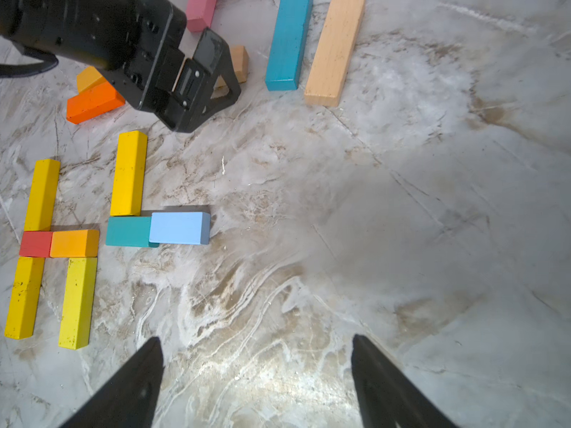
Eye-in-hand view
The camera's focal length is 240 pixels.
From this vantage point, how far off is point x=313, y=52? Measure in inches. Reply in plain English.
Somewhere near 9.2 in.

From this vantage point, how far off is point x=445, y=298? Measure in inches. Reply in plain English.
Somewhere near 7.0 in.

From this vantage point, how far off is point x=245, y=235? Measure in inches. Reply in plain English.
Somewhere near 8.6 in.

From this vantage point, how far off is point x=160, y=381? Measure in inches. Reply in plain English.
Somewhere near 3.5 in.

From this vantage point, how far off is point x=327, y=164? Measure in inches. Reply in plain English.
Somewhere near 8.3 in.

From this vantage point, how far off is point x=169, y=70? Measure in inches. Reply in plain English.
Somewhere near 6.3 in.

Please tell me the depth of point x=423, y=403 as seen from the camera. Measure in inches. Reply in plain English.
It's 2.7 in away.

